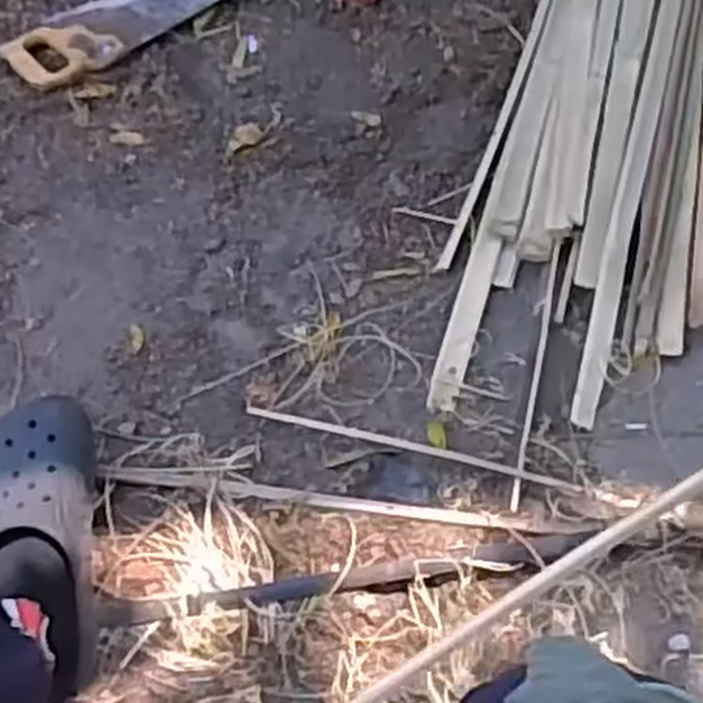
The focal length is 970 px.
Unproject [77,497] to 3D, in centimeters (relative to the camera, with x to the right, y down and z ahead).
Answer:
(-26.1, 14.0, 95.3)

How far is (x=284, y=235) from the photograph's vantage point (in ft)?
3.932

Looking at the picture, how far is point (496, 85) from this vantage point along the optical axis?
1285 millimetres

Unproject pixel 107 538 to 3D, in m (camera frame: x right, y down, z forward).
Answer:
(-0.243, 0.187, 0.992)

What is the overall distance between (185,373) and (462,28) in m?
0.619

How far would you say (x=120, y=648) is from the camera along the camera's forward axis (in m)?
0.943

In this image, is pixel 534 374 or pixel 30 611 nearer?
pixel 30 611

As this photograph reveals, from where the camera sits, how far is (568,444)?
39.58 inches

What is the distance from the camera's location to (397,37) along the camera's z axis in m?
1.331

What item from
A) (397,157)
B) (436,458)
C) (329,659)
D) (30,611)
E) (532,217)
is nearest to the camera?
(30,611)

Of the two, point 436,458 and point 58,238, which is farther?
point 58,238

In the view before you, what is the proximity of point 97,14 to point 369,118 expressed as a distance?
0.418 meters

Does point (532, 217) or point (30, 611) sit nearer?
point (30, 611)

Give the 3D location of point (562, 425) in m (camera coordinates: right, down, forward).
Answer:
(0.226, 0.079, 1.020)

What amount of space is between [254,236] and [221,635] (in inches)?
19.32

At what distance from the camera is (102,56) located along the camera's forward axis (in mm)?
1340

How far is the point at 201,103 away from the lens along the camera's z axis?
1301mm

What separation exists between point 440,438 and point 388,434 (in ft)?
0.186

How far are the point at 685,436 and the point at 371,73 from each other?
65.0 cm

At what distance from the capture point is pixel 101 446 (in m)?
1.062

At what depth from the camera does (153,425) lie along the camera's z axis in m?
1.075

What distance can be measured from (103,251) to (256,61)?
0.345 metres

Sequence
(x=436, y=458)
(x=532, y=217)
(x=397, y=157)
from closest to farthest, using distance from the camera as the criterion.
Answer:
(x=436, y=458), (x=532, y=217), (x=397, y=157)
